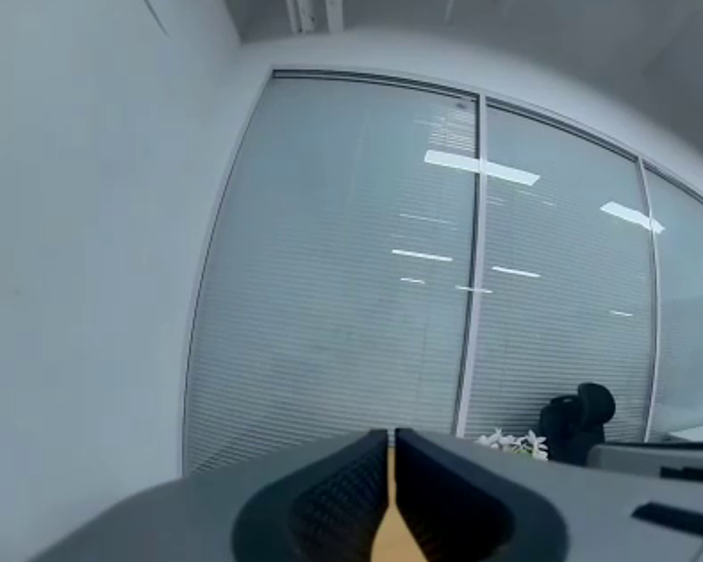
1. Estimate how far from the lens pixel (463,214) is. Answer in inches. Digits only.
39.5
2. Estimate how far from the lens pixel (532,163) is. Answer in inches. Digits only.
40.3
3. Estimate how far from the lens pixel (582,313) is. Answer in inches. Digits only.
35.6
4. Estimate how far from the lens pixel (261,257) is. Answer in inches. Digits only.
39.7
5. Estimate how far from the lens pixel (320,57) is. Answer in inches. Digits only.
44.8
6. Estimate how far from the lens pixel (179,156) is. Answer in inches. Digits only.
41.2
